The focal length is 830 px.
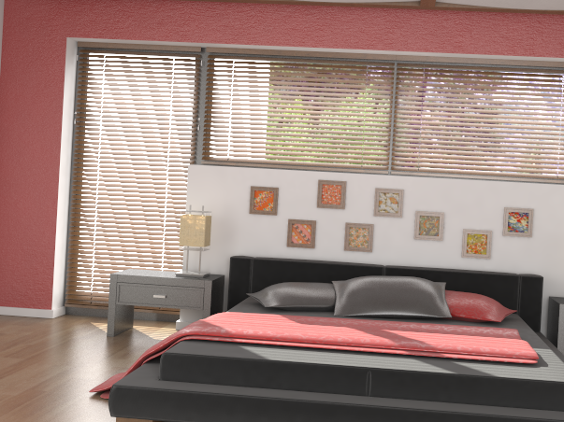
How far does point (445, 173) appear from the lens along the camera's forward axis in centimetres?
608

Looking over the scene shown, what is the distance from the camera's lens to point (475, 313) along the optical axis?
16.4 feet

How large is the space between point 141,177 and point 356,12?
2.04 metres

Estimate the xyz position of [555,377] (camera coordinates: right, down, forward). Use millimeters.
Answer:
(1185, 725, 3550)

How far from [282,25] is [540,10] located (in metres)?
1.82

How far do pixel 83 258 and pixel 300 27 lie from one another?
2.40m

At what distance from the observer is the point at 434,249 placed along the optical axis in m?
5.80

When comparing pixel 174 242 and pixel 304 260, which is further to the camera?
pixel 174 242

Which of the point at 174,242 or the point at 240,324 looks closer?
the point at 240,324

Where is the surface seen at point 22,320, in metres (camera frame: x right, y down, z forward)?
(-1.87, 0.79, 6.15)

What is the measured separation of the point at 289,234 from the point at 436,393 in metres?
2.54

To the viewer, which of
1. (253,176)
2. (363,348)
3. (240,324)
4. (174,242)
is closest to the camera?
(363,348)

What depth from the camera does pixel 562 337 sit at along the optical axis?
17.2 feet

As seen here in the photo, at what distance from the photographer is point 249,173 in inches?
235

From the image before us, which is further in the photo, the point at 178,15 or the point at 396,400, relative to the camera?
the point at 178,15

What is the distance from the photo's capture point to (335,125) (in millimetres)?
6220

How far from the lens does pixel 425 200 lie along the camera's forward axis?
580 cm

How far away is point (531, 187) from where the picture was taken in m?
5.69

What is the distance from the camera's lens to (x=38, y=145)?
6.31m

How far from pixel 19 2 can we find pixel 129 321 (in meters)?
2.53

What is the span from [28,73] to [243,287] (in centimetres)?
231

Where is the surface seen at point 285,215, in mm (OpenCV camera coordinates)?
(29, 30, 5945)

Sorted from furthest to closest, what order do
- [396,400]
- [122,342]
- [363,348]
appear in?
[122,342]
[363,348]
[396,400]
